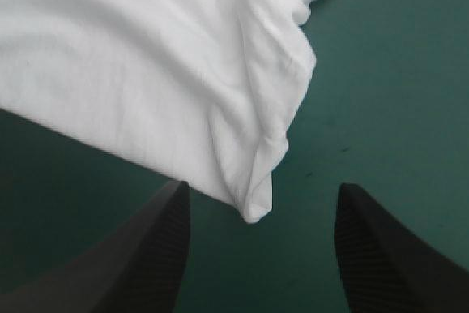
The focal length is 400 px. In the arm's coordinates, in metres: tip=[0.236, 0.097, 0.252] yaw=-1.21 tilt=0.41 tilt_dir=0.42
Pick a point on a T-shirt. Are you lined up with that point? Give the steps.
T-shirt: pixel (138, 44)
Going straight down, the gripper lands at: (265, 165)
Gap right in the picture ≈ -0.095 m
Gap up in the picture ≈ 0.084 m
Picture right, in the arm's axes = (cos(yaw), sin(yaw)) = (cos(-1.21), sin(-1.21)) = (0.353, -0.936)
Picture up, in the arm's axes = (-sin(yaw), cos(yaw)) = (0.936, 0.353)
Move = gap right * picture right + gap up * picture up = -0.095 * (0.353, -0.936) + 0.084 * (0.936, 0.353) = (0.045, 0.119) m
Goal = tip + move = (0.236, 0.097) + (0.045, 0.119) = (0.281, 0.216) m
Length of the move = sqrt(0.045^2 + 0.119^2) = 0.127 m
Lined up (within 0.02 m)? 0.127 >= 0.02, so no
